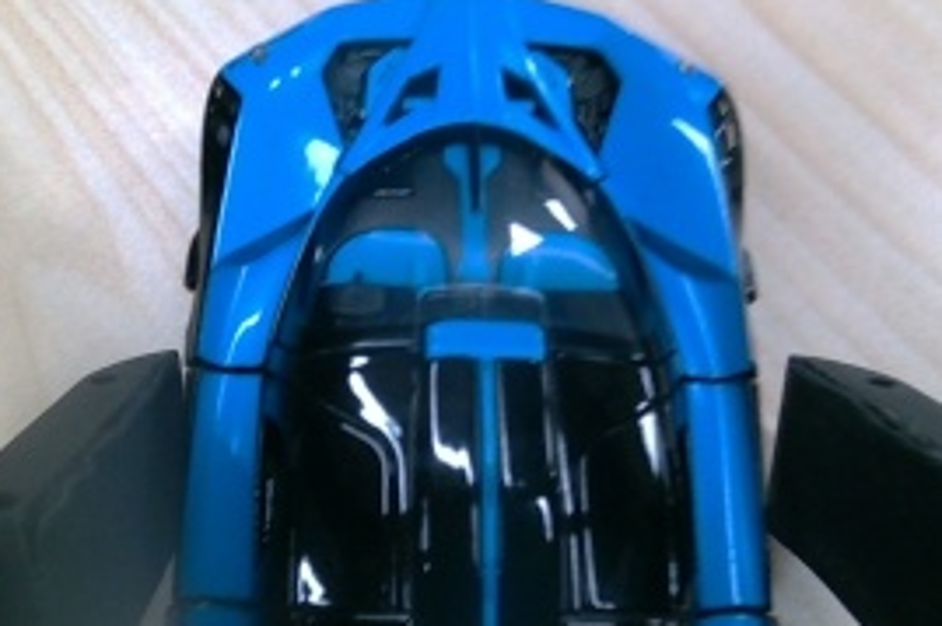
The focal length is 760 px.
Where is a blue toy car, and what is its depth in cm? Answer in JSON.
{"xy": [471, 578], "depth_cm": 6.2}
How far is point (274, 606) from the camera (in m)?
0.068
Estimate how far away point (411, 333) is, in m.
0.072
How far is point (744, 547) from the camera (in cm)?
7.1
